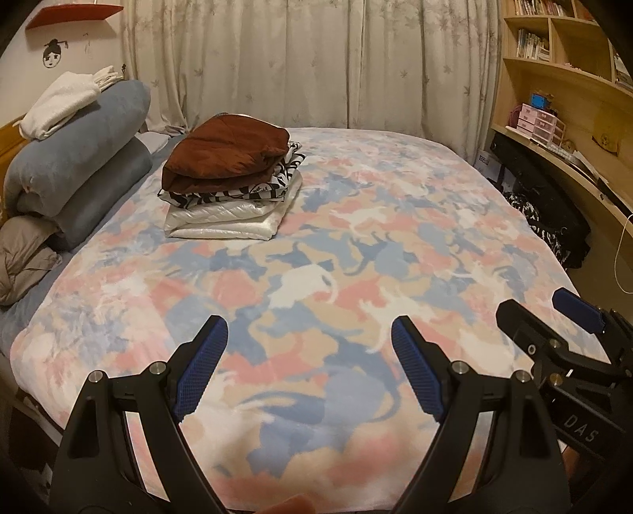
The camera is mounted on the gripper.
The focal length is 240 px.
### How do the spot at <188, 71> and the spot at <431, 237> compare, which is closer to the camera?
spot at <431, 237>

### What depth does the camera see the spot at <251, 96> at, in inches? Round it. Number only.
50

### Does the spot at <253, 360> fall at a range of less than 20 in from the camera? Return a boolean.
True

### How far off is the spot at <400, 49> from whoever took this picture, in inches? Round it. Number only.
40

